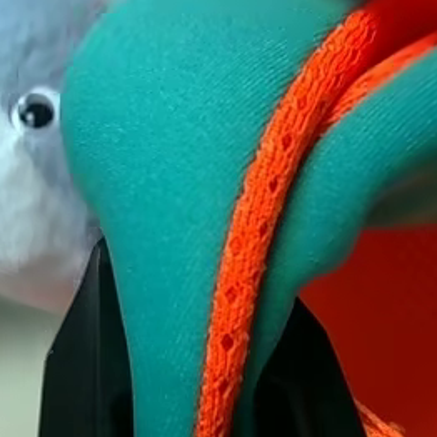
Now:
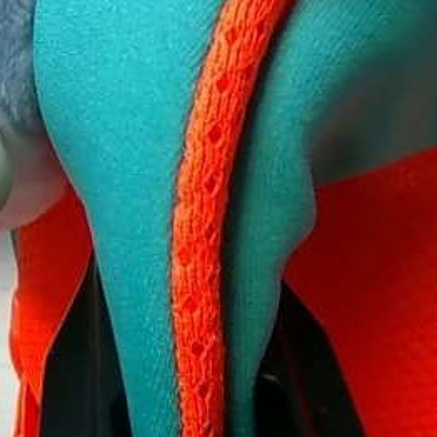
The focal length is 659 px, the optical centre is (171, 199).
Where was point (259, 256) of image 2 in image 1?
moved
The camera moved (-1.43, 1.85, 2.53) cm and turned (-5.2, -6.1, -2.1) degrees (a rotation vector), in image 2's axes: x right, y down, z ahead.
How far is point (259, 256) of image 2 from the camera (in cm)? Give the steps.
In image 1: it moved, so can't triangulate
Depth ≈ 8.0 cm
